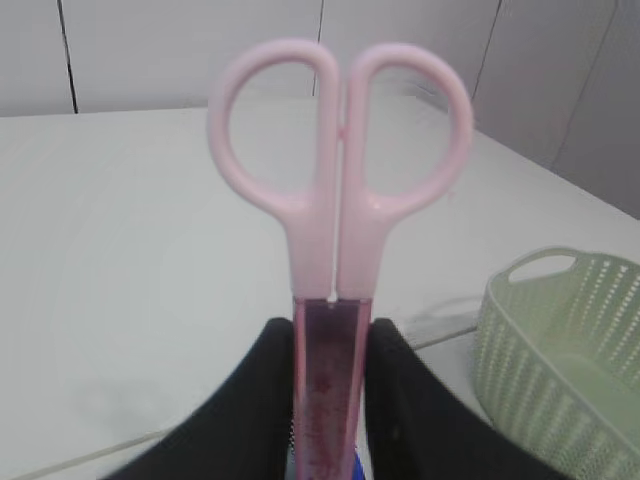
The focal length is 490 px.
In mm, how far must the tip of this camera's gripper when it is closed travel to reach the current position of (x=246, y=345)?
275

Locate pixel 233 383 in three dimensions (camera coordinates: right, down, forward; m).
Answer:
(-0.016, 0.028, 0.088)

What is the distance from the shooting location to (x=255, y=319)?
40.6 centimetres

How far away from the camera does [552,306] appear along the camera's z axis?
1.290 feet

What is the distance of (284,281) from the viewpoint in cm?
45.3

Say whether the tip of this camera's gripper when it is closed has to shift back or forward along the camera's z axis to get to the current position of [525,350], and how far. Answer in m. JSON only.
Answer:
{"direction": "forward", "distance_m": 0.170}

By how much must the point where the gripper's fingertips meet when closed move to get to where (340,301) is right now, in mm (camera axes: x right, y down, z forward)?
(2, -15, -15)

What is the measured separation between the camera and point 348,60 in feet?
2.922

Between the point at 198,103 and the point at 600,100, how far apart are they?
0.952m

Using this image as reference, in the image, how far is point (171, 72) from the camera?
769 millimetres

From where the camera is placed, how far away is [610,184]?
121.1 centimetres

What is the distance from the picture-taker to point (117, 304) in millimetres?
403

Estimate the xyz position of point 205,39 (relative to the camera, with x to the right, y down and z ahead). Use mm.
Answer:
(-178, -286, 765)

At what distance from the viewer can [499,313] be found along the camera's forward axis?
0.310m

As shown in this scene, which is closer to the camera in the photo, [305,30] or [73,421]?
[73,421]

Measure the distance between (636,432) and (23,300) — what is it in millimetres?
474

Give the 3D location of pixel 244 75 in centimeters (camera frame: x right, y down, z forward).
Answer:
(-1.4, -2.8, 9.3)

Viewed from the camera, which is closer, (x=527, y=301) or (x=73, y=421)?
(x=73, y=421)

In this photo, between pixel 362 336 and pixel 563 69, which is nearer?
pixel 362 336

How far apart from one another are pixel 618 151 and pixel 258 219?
1.015 meters

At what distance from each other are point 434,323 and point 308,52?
0.371m

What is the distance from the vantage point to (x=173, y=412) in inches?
12.77

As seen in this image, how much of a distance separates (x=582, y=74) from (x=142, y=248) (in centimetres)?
113.1

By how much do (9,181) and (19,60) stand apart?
0.232 meters

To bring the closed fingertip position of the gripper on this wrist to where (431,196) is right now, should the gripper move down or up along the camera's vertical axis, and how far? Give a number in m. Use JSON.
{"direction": "up", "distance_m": 0.038}

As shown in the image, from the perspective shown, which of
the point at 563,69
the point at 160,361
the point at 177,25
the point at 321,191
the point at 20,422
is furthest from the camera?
the point at 563,69

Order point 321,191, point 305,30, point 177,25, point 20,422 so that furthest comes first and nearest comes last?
point 305,30 → point 177,25 → point 20,422 → point 321,191
